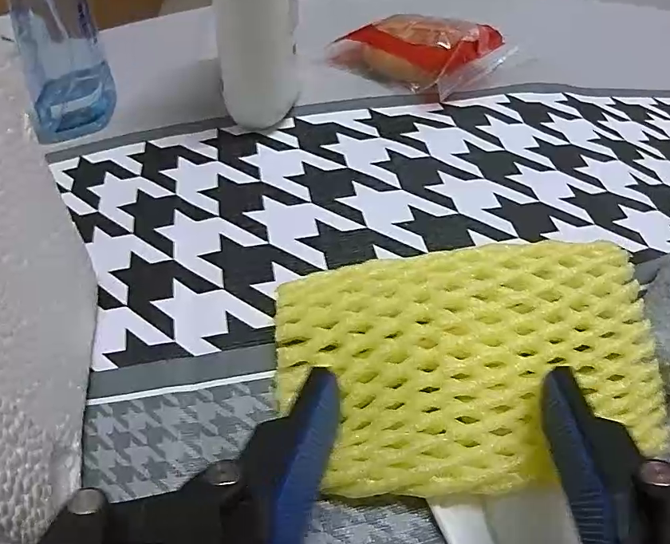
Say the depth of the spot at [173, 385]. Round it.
0.14 metres
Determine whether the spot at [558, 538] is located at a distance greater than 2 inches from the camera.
Yes
